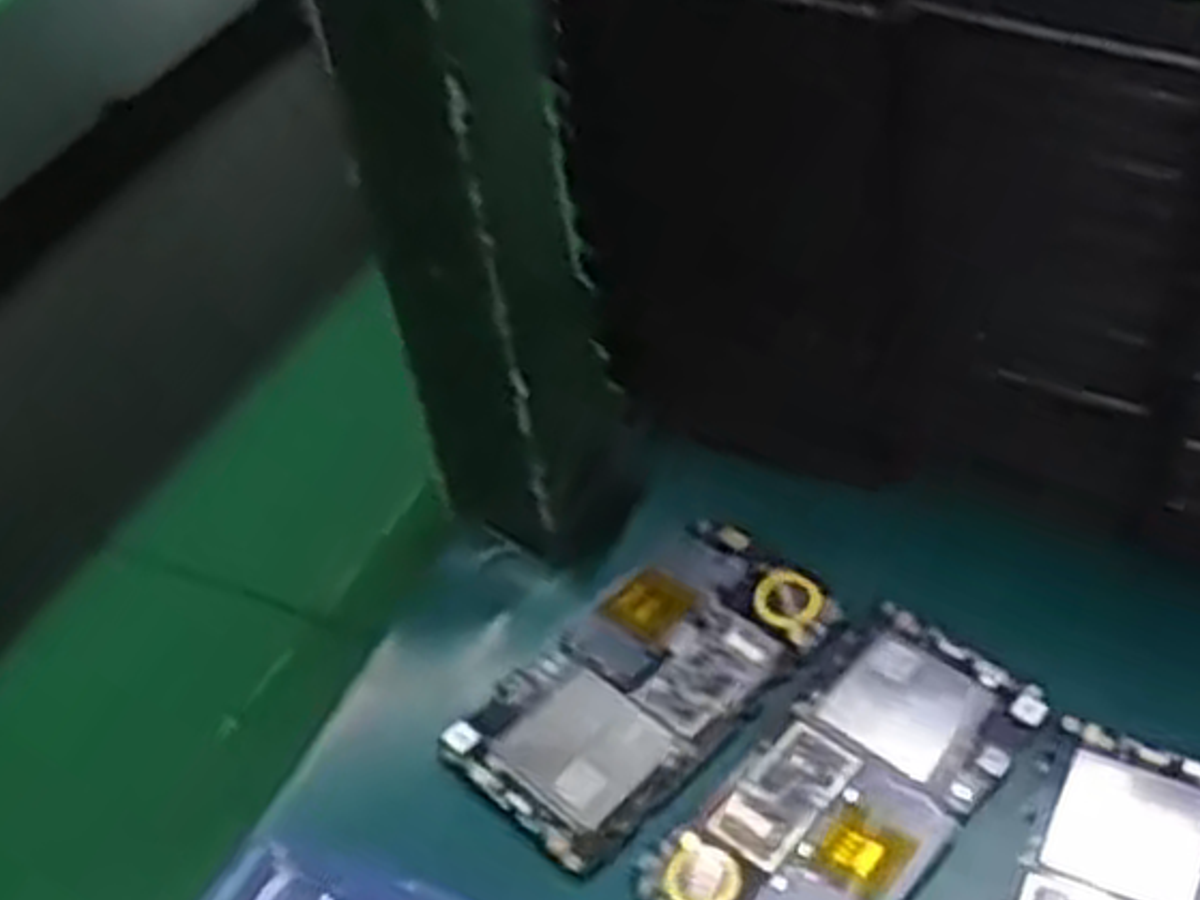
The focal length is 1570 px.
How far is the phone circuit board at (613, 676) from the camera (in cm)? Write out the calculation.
Edges: (766, 555), (505, 816)
True size: about 11.6 cm
Size in pixels = sqrt((766 - 505)^2 + (816 - 555)^2) = 369 px
Distance = focal length * true size / size in pixels = 1570 * 11.6 / 369 = 49.4 cm
